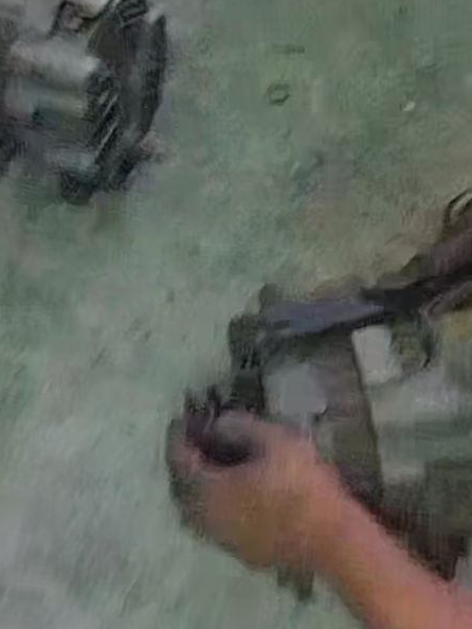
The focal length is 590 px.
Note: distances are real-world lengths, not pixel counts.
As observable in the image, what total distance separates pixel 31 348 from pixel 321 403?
1.030 ft

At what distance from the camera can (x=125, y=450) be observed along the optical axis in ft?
1.887

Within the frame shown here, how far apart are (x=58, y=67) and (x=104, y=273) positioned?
0.677ft

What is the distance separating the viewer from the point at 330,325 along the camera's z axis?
0.416 meters

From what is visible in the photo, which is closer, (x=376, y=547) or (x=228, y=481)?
(x=376, y=547)

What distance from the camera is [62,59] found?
456 mm

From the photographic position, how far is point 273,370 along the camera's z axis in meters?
0.408

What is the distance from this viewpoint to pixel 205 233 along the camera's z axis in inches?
23.50

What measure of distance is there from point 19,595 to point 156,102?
0.486m

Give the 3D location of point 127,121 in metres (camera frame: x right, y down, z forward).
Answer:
(-0.111, -0.197, 0.586)

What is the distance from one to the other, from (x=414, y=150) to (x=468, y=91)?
8.9 cm

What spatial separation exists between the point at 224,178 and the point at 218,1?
0.203 metres

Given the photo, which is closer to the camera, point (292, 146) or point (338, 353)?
point (338, 353)

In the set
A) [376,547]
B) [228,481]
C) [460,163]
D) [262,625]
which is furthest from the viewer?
[460,163]

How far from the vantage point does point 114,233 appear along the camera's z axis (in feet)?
1.948

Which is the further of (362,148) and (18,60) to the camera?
(362,148)

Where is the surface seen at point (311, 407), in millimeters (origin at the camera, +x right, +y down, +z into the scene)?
(50, 61, 399)

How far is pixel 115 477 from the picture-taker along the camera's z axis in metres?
0.572

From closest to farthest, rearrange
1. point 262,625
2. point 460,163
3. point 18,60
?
1. point 18,60
2. point 262,625
3. point 460,163

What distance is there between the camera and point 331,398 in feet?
1.312

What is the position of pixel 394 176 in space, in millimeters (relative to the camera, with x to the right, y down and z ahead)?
(167, -146, 611)

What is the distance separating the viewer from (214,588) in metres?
0.552

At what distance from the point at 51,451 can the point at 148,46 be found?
416mm
